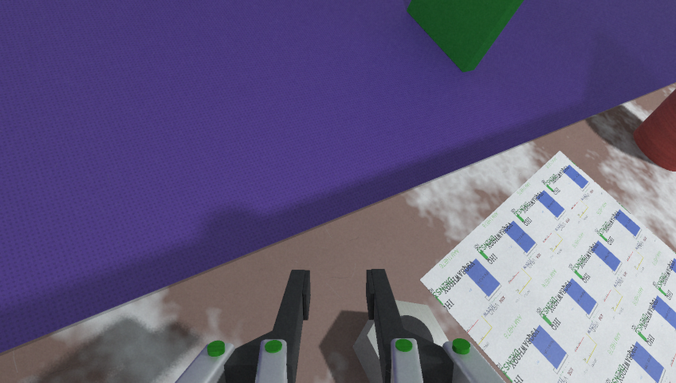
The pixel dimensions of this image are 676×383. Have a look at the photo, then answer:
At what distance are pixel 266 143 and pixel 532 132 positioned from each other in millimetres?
1092

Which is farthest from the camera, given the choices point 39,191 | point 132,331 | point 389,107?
point 389,107

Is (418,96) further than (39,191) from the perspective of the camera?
Yes

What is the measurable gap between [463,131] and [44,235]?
1.30m

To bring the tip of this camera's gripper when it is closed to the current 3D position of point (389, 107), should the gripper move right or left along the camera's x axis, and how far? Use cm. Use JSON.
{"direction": "right", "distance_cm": 18.2}

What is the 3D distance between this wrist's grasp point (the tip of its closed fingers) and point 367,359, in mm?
65

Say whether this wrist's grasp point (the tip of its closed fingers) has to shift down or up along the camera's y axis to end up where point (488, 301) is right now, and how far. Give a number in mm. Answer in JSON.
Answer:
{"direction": "down", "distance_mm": 32}

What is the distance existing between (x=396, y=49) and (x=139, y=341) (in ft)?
5.49

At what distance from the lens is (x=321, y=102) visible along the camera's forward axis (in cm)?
137.2

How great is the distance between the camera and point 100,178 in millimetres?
980

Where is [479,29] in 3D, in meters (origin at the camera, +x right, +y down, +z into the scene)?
(0.555, -0.633, 1.631)

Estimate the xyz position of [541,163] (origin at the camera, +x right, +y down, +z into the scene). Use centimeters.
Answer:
(17.0, -2.4, 34.7)

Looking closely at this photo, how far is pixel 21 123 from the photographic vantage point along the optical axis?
996mm

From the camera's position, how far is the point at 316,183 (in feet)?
3.85

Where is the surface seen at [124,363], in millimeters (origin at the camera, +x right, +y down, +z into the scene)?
(-89, 72, 174)

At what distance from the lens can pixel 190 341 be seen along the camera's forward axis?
0.613 ft

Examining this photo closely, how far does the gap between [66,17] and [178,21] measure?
316 mm

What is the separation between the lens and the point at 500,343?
9.29 inches

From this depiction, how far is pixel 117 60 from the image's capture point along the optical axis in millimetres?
1201

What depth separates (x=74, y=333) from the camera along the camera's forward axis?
6.87 inches

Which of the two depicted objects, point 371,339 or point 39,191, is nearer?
point 371,339

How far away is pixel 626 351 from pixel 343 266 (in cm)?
18.9

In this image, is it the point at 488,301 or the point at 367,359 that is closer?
the point at 367,359

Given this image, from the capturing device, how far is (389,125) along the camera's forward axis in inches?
55.61

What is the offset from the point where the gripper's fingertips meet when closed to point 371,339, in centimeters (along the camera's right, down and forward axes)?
(1.5, 3.5, 3.8)

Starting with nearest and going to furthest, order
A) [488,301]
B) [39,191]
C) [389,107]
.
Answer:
[488,301], [39,191], [389,107]

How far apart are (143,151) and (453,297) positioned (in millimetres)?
1003
